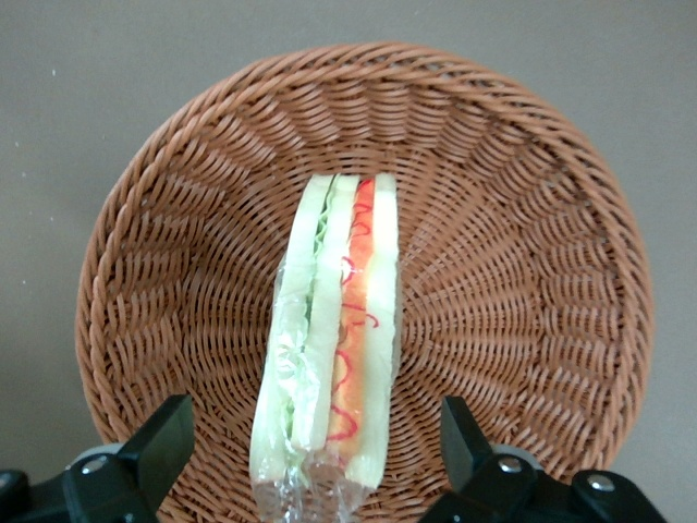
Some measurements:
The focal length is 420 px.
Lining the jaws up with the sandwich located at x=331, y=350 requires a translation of 0.00 m right and 0.02 m up.
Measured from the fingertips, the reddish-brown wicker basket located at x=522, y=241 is 0.16 m away.
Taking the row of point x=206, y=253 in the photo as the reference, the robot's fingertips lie below it.
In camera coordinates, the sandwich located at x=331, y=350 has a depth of 0.16 m.
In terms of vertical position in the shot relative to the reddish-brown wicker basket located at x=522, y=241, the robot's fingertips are further down.
